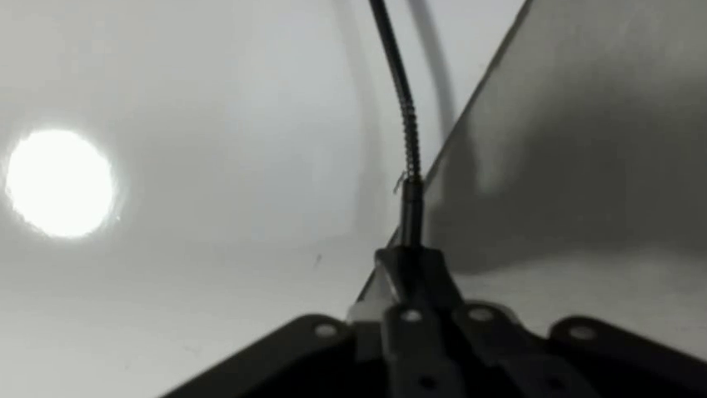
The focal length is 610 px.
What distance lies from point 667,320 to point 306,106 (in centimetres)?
12.6

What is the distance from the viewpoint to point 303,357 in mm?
109

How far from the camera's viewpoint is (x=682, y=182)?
17.9cm

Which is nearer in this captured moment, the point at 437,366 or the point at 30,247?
the point at 437,366

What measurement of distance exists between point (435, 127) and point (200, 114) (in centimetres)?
7.1

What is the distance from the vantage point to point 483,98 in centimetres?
17.8

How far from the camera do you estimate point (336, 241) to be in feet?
0.64

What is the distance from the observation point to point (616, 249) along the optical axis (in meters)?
0.19

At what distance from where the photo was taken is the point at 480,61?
0.569 ft

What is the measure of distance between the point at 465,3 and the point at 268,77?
2.31 inches

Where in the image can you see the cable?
[390, 46]

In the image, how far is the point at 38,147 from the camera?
195 mm

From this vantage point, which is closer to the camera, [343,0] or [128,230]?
[343,0]

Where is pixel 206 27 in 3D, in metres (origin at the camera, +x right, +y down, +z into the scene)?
(-0.043, -0.050, 0.178)

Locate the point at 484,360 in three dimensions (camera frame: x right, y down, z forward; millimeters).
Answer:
(24, 30, 113)

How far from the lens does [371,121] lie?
182 millimetres

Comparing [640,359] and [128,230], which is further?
[128,230]

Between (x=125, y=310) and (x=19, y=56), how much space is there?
9.1cm
